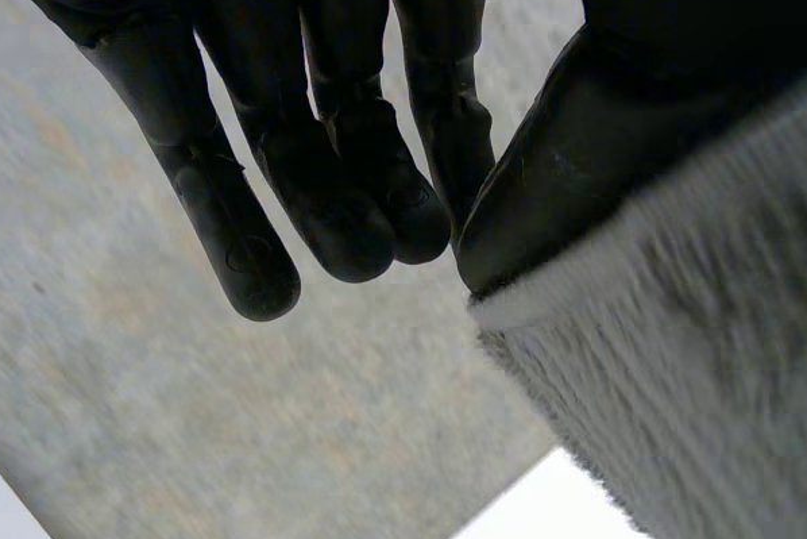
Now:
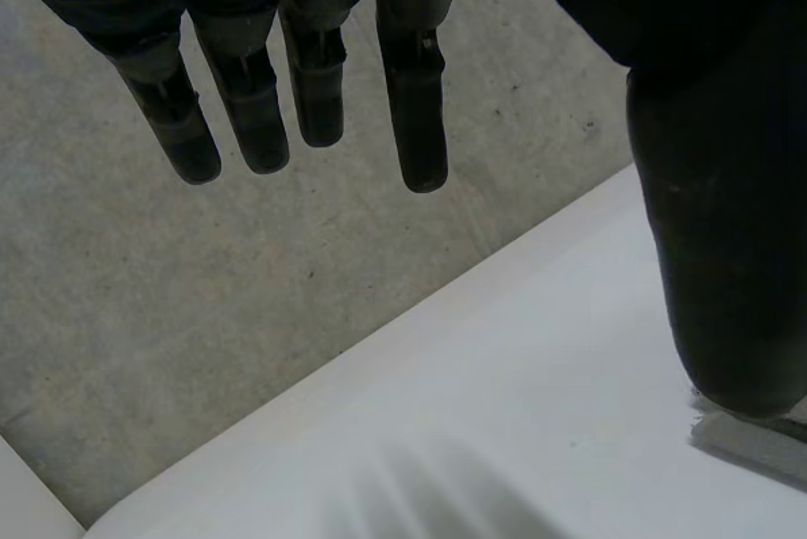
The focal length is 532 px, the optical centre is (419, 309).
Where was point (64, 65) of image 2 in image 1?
[197, 259]
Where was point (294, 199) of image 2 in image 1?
[417, 359]
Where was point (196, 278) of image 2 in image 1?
[325, 453]
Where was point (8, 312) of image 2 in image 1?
[145, 509]
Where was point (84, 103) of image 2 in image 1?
[215, 292]
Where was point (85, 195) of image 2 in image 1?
[217, 381]
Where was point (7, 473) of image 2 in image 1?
out of view
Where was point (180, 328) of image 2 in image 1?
[311, 508]
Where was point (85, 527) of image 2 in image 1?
out of view
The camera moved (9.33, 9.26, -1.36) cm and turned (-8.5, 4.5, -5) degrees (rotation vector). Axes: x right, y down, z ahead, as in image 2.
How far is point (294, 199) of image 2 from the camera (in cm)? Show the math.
In image 1: (417, 359)
Lens distortion: small
Corrected for the turn = (417, 359) rotated by (8.5, -4.5, 5) degrees = (374, 278)
Parallax in x = 374 - 294 = 80 px
Pixels from centre = 374 - 419 = -45 px
Depth = (focal length · move right - pixels from centre · move ahead) / parallax = (532 · 9.33 - (-45) · (-1.36)) / 80 = (4963.56 - 61.2) / 80 = 4902.36 / 80 = 61.3 cm
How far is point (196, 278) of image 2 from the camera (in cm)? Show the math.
In image 1: (325, 453)
Lens distortion: small
Corrected for the turn = (325, 453) rotated by (8.5, -4.5, 5) degrees = (276, 362)
Parallax in y = 362 - 278 = 84 px
Pixels from centre = 362 - 309 = 53 px
Depth = (focal length · move down - pixels from centre · move ahead) / parallax = (532 · 9.26 - 53 · (-1.36)) / 84 = (4926.32 - (-72.08)) / 84 = 4998.4 / 84 = 59.5 cm
